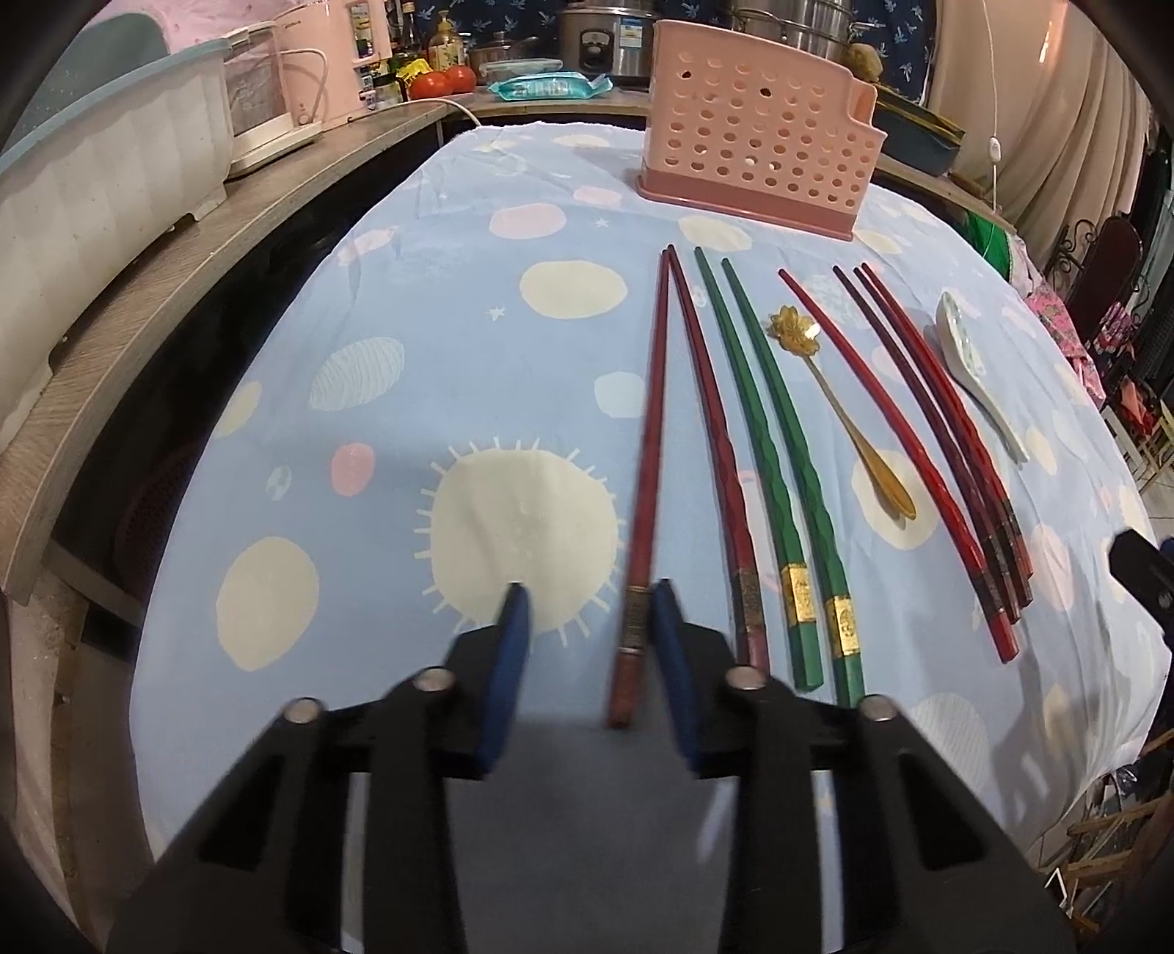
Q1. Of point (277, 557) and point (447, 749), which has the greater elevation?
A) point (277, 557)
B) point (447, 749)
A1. B)

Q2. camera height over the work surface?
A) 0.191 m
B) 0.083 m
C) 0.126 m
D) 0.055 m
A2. C)

